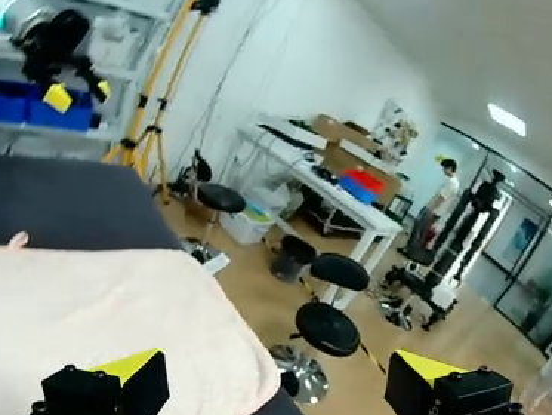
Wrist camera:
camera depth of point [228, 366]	0.38 m
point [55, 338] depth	0.29 m
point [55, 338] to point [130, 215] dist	0.36 m
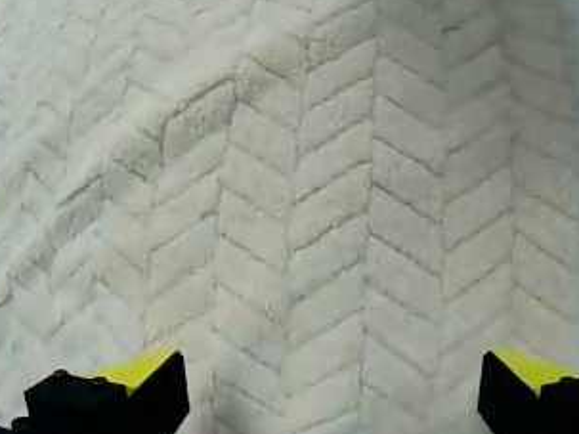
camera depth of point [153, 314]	0.14 m
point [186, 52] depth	0.15 m
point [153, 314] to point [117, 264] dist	0.02 m
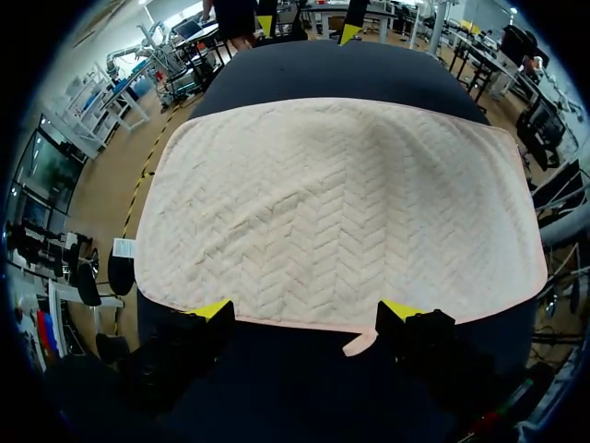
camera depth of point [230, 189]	0.23 m
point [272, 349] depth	0.18 m
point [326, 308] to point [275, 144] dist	0.21 m
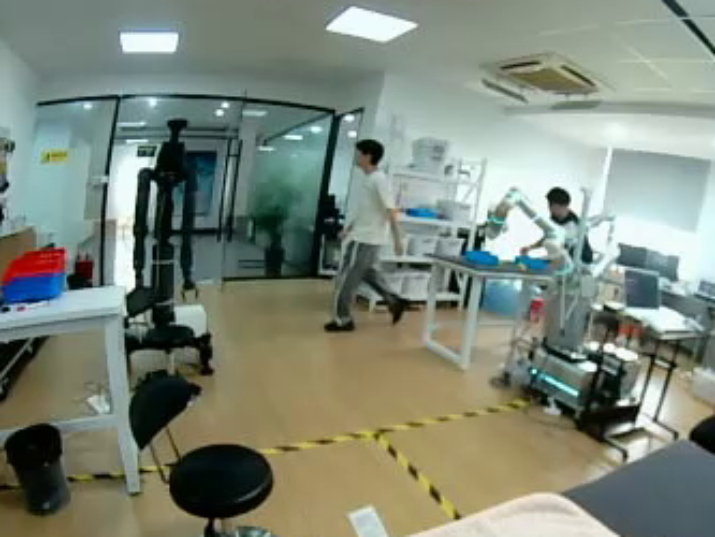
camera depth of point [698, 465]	0.55 m
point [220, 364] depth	2.61 m
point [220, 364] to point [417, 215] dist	2.08 m
